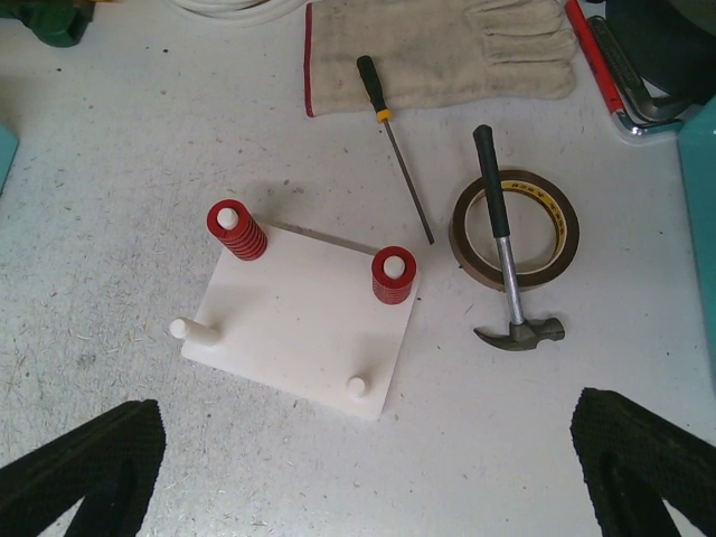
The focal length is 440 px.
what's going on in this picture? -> a gripper is over a scuffed white surface with a white pegboard holding red rings, plus a screwdriver, a hammer resting on a roll of brown tape, and a beige work glove.
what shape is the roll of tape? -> a round ring
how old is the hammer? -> i can't tell the hammer's age from a photo.
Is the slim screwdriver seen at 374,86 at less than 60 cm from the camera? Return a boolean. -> true
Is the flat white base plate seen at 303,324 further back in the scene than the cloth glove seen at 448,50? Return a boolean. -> false
